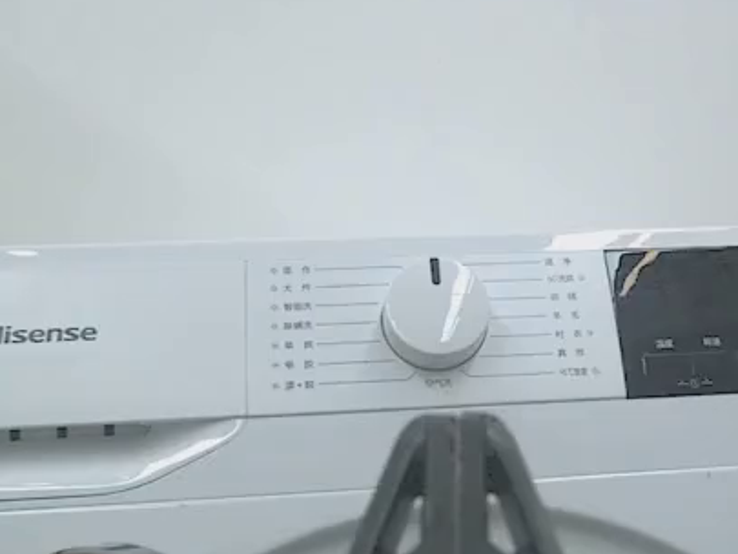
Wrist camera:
- What's the distance to pixel (675,427) from the camera position?
A. 20 centimeters B. 45 centimeters C. 13 centimeters D. 30 centimeters
- B
- I want to know how far the dial located at (434,314) is from the camera.
A. 248 centimeters B. 142 centimeters C. 47 centimeters D. 81 centimeters
- C
- Quick sanity check: pixel (44,71) more than 40 centimeters out from the camera?
A. Yes B. No
- A
- Estimate the real-world distance between pixel (675,427) and the dial located at (434,314).
A. 27 centimeters B. 14 centimeters C. 50 centimeters D. 8 centimeters
- B
- What's the range from the camera to pixel (210,195)?
A. 149 centimeters B. 61 centimeters C. 95 centimeters D. 233 centimeters
- C
- Is pixel (22,46) nearer the camera than pixel (389,361), or is it the reverse?
A. pixel (22,46) B. pixel (389,361)
- B
- how far apart pixel (44,71) and pixel (640,51)
A. 62 centimeters B. 105 centimeters
- A
